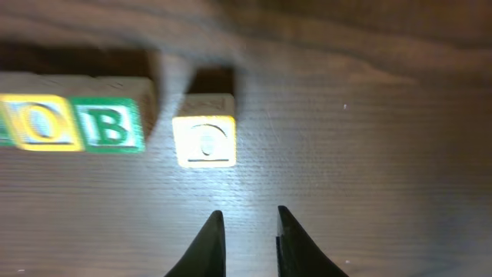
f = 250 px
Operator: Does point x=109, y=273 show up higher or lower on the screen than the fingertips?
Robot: Point x=109, y=273 is lower in the image.
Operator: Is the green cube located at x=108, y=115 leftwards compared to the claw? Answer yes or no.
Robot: yes
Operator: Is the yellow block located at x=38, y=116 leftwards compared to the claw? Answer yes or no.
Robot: yes
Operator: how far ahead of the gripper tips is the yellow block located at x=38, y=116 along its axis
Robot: Around 36 mm forward.
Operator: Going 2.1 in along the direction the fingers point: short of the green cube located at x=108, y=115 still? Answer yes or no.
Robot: no
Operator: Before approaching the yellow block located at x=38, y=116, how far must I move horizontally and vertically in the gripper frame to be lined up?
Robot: Move 95 mm left and 32 mm up.
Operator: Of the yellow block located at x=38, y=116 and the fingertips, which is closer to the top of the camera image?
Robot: The yellow block located at x=38, y=116 is closer to the top edge than the fingertips.
